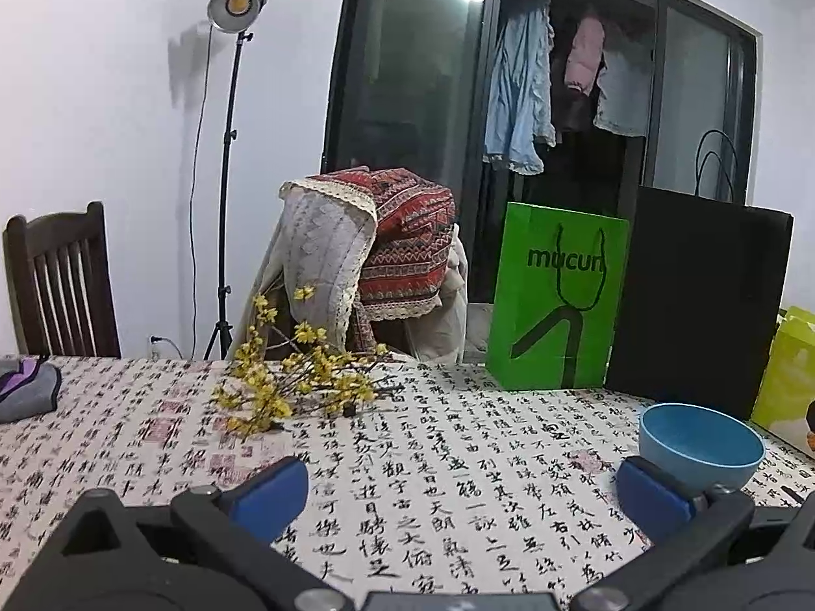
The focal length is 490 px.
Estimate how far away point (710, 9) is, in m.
2.085
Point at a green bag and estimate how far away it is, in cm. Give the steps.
Position in the image: (560, 273)
Opposite edges: (543, 388), (569, 210)
Span in the image = sqrt((569 - 543)**2 + (388 - 210)**2) = 180 px
Physical span ~ 27.9 cm
Depth = focal length * physical span / span in the image = 490 * 27.9 / 180 = 76.0 cm
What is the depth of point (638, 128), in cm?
289.9
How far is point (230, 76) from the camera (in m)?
1.499
